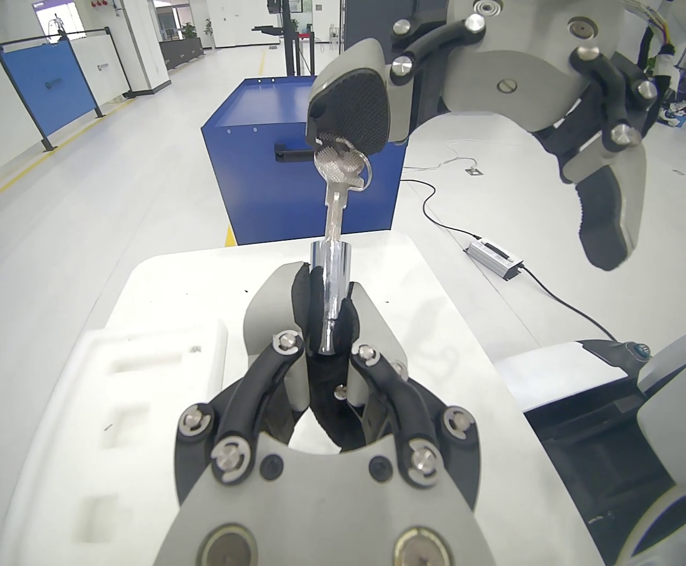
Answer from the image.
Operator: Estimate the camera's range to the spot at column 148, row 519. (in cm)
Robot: 22.2 cm from the camera.
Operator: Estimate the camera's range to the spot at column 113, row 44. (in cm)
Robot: 394.6 cm from the camera.
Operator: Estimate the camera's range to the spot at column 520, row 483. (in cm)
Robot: 26.6 cm from the camera.
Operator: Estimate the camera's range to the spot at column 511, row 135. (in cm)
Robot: 294.7 cm from the camera.
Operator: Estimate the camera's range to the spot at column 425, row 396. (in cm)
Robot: 8.1 cm from the camera.
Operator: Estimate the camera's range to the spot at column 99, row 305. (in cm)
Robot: 122.8 cm from the camera.
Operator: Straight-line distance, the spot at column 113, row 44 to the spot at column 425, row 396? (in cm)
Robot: Best guess: 688.3 cm.
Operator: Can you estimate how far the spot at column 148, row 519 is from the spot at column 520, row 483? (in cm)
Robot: Just about 38.7 cm.
